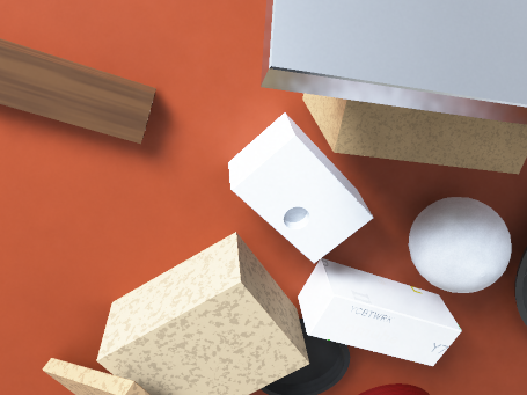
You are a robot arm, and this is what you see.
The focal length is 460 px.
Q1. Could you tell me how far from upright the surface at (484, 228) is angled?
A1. Roughly 37°.

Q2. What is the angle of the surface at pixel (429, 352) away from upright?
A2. Roughly 90°.

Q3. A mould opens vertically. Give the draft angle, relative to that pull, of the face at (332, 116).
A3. Roughly 0°.

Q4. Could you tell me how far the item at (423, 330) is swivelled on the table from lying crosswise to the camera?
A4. Roughly 24°.

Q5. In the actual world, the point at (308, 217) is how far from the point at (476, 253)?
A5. Roughly 9 centimetres.

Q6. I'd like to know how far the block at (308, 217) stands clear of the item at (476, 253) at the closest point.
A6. Roughly 3 centimetres.

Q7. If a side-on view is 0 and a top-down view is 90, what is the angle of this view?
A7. Roughly 60°.

